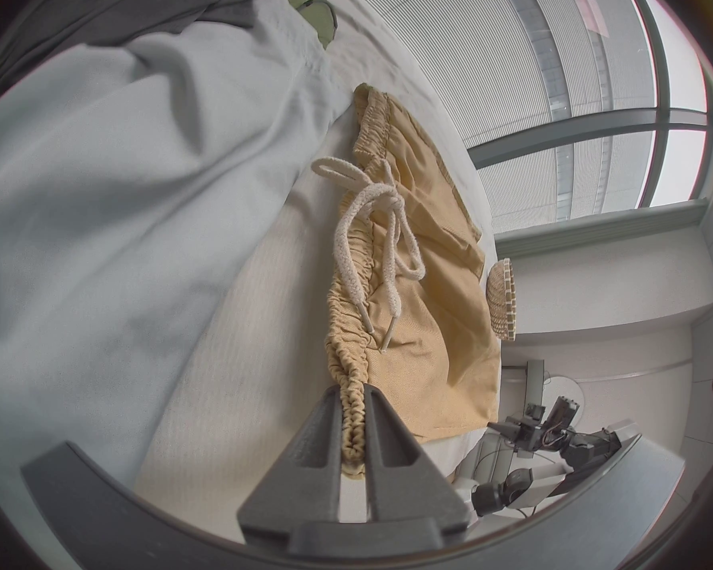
Measured from the camera, the surface at column 516, row 266 is 1731 mm away.
The camera is separated from the surface at column 289, row 279 by 110 mm.
Along the camera's viewing axis, the surface at column 342, row 401 is 76 mm out.
The estimated depth of the surface at column 334, row 209 from the camera is 140 mm.
Seen from the camera, the surface at column 373, row 280 lies at a depth of 124 mm.
Of the surface at column 295, row 236 and the surface at column 189, row 178, the more remote from the camera is the surface at column 295, row 236.
